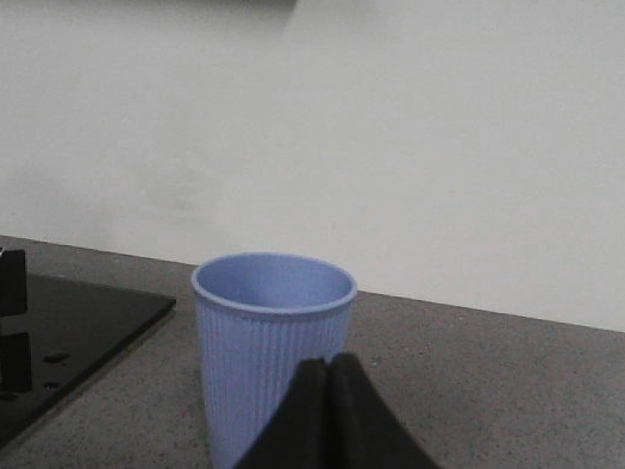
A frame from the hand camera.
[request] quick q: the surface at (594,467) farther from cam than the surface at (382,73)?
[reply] no
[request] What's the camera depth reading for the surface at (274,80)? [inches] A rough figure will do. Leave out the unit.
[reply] 22
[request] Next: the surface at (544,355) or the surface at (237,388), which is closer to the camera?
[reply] surface at (237,388)
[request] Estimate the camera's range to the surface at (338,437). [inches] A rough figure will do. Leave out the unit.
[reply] 3
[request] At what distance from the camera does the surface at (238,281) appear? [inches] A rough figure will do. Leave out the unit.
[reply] 12
